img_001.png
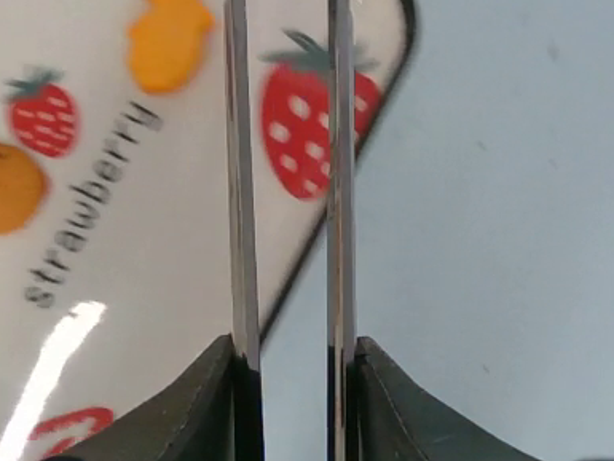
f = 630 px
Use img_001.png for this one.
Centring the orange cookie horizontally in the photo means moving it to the right.
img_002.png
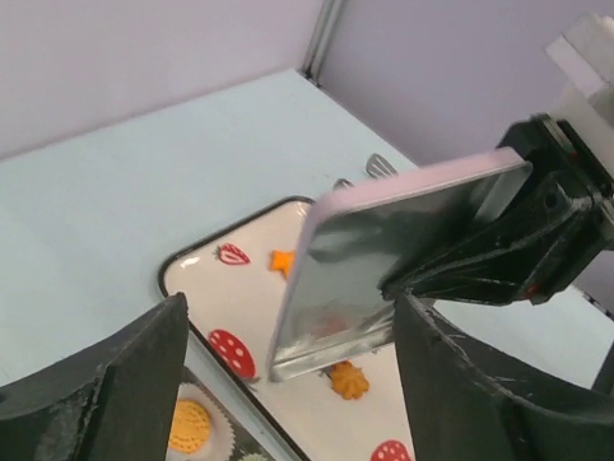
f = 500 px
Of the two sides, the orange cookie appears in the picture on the left.
